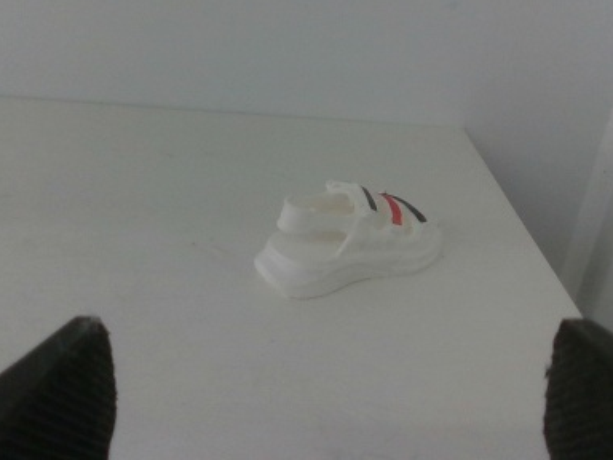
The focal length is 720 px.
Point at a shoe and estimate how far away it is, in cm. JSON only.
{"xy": [348, 241], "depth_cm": 40.8}
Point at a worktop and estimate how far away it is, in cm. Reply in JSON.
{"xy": [24, 221], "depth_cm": 45.2}
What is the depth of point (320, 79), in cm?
64.2
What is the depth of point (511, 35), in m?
0.638
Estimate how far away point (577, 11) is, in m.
0.634
